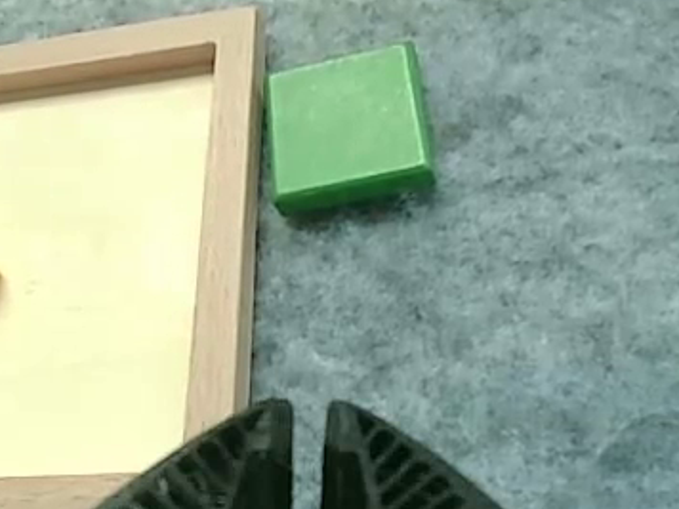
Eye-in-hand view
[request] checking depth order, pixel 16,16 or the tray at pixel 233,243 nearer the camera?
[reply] tray at pixel 233,243
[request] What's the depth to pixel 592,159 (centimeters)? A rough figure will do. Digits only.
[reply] 18
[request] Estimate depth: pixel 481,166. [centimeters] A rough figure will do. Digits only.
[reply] 19
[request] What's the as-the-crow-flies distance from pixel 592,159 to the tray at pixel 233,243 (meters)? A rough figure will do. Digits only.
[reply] 0.08
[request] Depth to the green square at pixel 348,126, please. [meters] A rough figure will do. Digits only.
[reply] 0.19
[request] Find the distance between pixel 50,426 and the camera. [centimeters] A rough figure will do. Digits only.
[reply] 18
